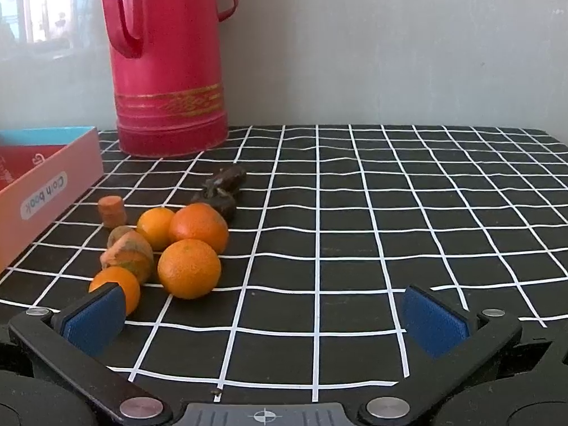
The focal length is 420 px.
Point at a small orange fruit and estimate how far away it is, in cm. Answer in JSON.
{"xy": [188, 267], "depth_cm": 24.5}
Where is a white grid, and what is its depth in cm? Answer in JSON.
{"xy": [417, 158], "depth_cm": 46.2}
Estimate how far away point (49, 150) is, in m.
0.447
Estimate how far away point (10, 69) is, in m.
0.628
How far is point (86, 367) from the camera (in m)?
0.066
